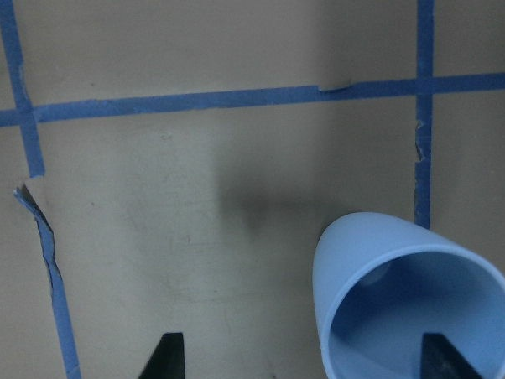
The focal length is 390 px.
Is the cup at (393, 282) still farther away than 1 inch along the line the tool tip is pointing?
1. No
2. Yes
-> 2
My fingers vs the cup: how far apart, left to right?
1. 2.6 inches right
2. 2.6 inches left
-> 1
